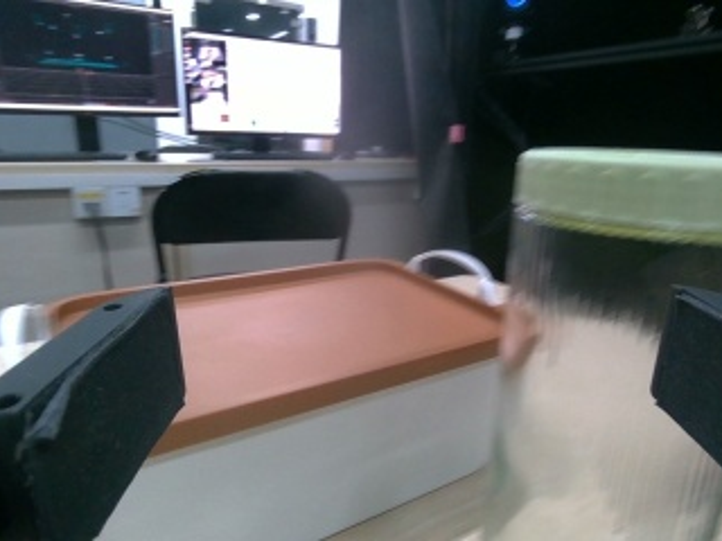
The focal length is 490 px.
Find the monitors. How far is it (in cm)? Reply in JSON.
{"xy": [262, 84], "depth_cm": 179.3}
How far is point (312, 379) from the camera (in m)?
0.22
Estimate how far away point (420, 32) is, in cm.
144.3
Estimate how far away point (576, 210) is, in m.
0.14
